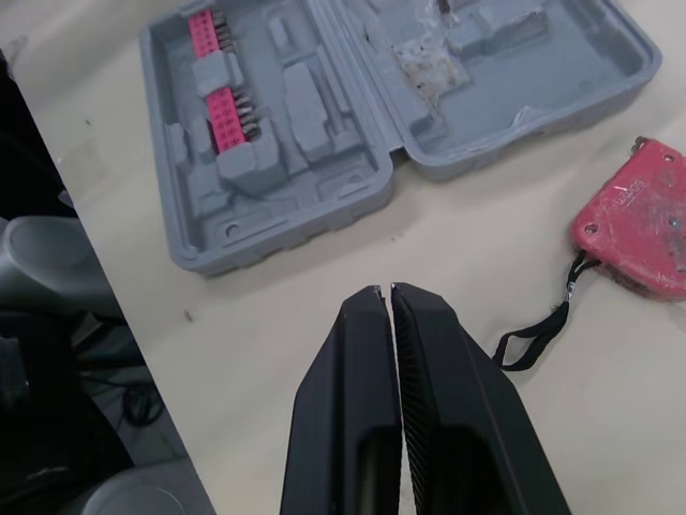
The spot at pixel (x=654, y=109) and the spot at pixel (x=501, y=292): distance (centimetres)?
11.8 centimetres
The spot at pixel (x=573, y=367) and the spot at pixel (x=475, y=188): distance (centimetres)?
9.0 centimetres
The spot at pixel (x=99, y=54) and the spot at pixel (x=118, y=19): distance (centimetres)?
3.6 centimetres
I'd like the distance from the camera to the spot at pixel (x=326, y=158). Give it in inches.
8.7 inches
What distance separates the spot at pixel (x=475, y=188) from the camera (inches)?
8.0 inches
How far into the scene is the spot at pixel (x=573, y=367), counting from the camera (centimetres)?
16.8 centimetres
